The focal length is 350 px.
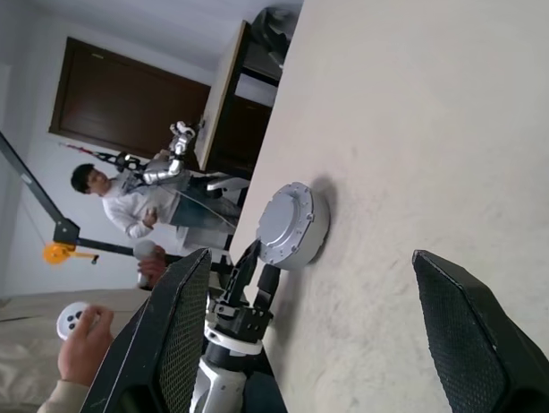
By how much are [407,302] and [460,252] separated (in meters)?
0.049

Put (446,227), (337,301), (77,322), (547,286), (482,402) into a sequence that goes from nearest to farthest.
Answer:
1. (482,402)
2. (547,286)
3. (446,227)
4. (337,301)
5. (77,322)

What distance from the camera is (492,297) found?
0.076 metres

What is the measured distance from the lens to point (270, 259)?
37.7 cm

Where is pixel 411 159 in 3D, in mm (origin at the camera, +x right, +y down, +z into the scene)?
(104, -36, 267)

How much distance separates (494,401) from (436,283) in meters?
0.030

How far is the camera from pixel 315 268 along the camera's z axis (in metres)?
0.363

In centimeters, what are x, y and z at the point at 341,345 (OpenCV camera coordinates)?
(5.4, 11.3, 28.6)

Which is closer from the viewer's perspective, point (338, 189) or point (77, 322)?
point (338, 189)

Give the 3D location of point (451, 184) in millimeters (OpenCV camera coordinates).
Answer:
(113, -14, 225)

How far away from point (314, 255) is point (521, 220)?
0.208 metres

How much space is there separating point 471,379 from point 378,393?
184mm

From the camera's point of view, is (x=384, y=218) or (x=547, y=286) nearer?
(x=547, y=286)

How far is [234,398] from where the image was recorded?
358mm

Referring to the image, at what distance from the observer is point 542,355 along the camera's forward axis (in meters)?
0.066

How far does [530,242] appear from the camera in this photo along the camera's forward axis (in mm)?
169

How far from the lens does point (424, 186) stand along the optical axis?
0.247 m

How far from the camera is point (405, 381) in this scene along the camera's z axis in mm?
214

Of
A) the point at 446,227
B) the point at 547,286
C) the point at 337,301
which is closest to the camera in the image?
the point at 547,286

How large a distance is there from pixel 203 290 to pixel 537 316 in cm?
15.3

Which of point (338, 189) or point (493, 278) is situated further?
point (338, 189)

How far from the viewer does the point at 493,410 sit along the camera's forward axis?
0.066 metres

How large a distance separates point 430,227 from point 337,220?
0.393 ft
